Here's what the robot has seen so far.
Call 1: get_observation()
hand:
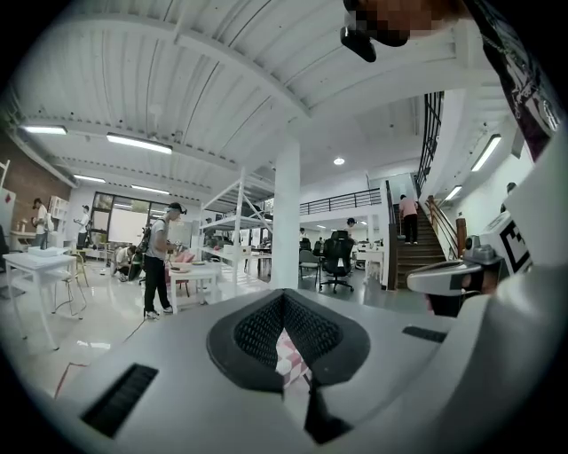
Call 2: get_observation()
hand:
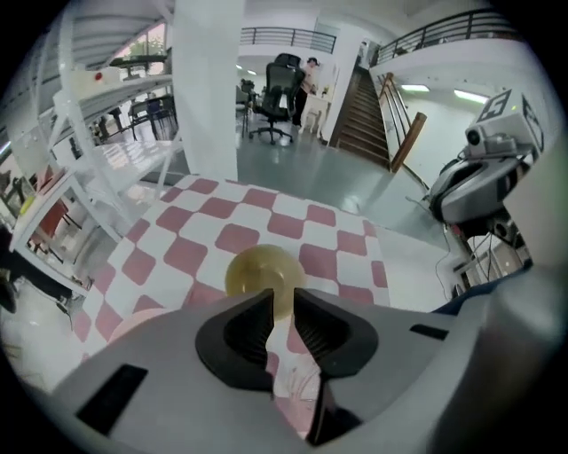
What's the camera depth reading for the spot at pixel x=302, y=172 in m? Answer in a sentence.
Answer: It's about 1.46 m away.
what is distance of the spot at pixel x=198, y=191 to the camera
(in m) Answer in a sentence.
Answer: The spot at pixel x=198, y=191 sits about 0.37 m away.
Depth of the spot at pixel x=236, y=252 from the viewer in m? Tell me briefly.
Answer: About 0.27 m.
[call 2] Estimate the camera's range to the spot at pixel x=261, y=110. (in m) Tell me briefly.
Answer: 1.42 m, roughly.
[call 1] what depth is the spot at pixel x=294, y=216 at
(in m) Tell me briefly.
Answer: Approximately 1.60 m.
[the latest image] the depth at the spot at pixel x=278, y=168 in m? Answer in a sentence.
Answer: I'd estimate 1.44 m.
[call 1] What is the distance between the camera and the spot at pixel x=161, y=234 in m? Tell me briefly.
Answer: About 1.27 m.
